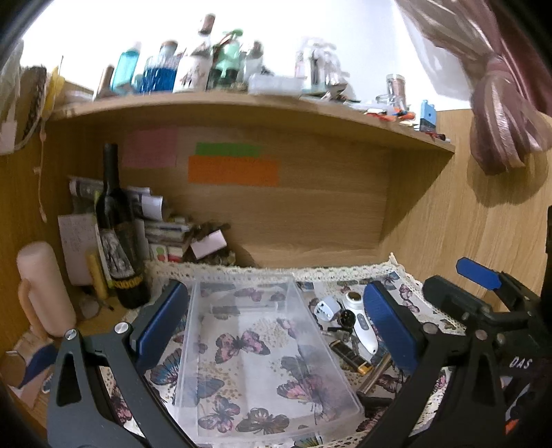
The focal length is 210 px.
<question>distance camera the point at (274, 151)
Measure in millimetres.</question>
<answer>Roughly 458 mm.</answer>
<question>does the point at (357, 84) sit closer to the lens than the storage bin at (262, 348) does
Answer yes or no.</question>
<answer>no</answer>
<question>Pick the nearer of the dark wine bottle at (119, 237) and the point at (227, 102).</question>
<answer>It's the point at (227, 102).</answer>
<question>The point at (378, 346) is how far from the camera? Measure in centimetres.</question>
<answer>Close to 27.6 cm.</answer>
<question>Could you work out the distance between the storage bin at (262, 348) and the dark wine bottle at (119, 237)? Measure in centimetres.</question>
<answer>Looks like 27.8 cm.</answer>
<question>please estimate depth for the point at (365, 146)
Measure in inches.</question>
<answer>Approximately 19.1 in.</answer>
